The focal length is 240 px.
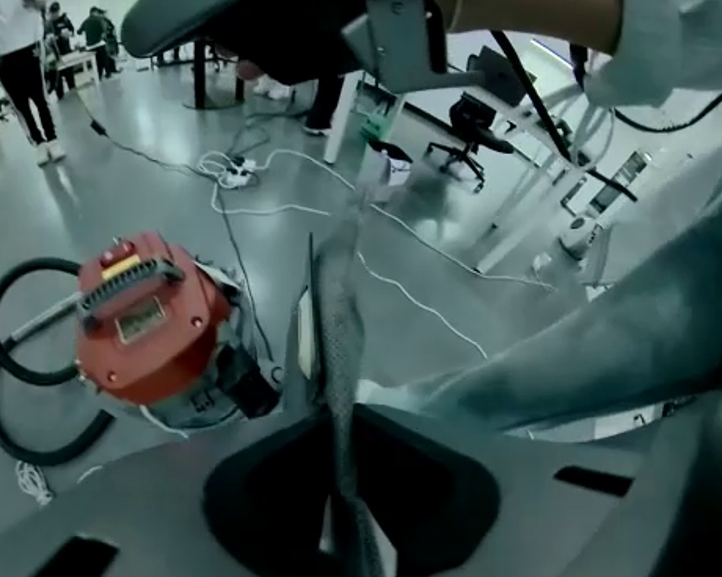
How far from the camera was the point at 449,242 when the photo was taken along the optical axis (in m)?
1.353

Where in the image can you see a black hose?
[27,377]

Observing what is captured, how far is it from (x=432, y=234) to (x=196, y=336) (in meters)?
1.307

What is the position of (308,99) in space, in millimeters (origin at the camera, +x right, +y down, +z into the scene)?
(-525, -2020, 2090)

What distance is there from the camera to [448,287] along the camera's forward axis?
3.709 feet

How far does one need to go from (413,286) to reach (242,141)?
1376mm

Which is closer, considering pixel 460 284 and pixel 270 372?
pixel 270 372

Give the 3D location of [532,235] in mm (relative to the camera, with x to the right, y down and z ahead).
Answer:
(1599, -485, 1942)

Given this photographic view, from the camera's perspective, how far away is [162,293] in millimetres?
247

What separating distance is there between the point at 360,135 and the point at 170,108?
1648 millimetres

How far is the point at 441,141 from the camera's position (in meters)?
2.515

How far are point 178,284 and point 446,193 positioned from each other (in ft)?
6.123

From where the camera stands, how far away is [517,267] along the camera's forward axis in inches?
58.95

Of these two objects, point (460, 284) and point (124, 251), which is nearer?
point (124, 251)

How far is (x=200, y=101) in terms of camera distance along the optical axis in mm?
1376

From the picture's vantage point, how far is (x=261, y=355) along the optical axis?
0.675 metres

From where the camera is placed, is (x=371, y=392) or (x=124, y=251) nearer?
(x=124, y=251)

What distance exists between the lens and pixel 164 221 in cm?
78.8
